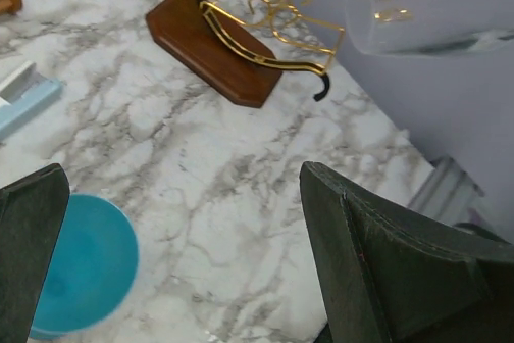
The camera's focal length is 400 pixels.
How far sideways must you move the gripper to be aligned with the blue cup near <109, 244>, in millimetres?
60 millimetres left
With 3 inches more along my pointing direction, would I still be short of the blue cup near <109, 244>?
No
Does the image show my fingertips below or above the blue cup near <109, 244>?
Above
